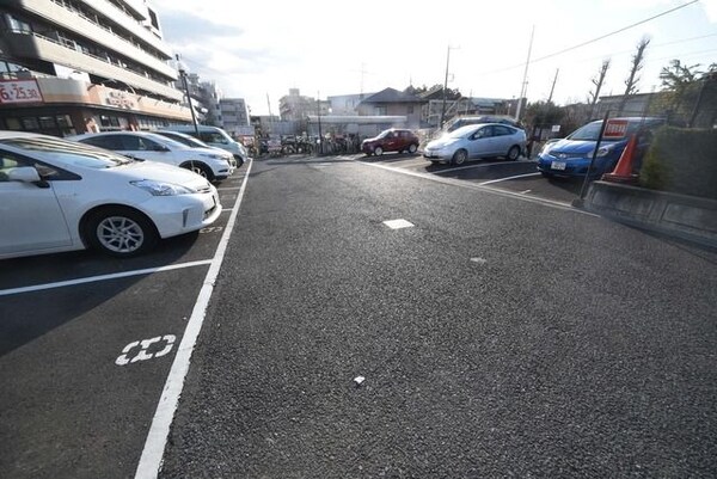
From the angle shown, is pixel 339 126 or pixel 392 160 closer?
pixel 392 160

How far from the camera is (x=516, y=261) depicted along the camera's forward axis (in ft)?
12.3

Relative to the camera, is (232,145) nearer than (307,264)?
No

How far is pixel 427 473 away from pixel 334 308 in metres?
1.53

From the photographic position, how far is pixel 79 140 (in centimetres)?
696

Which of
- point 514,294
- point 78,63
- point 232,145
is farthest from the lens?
point 78,63

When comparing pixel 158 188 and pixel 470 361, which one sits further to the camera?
pixel 158 188

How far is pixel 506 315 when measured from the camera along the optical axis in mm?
2664

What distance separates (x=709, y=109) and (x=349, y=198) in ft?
23.1

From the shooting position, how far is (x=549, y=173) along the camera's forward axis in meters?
8.48

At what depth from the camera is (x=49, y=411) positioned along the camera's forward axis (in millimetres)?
1853

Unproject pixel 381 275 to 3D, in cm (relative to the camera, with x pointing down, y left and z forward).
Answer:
(40, -26, 343)

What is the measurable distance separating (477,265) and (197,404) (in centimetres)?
304

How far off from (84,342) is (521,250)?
4.70m

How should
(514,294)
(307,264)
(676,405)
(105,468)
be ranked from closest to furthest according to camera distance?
(105,468)
(676,405)
(514,294)
(307,264)

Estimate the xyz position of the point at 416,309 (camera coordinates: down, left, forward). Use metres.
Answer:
(0.64, -0.53, 2.77)

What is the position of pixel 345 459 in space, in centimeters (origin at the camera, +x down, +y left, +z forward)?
(112, 6, 155)

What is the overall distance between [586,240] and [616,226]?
46.6 inches

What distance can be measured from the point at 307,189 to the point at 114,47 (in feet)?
97.3

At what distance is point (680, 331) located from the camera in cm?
246

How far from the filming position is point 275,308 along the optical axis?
2.84 meters

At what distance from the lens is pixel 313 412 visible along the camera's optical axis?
1.81 m

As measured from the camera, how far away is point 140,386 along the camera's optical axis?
2.01 m
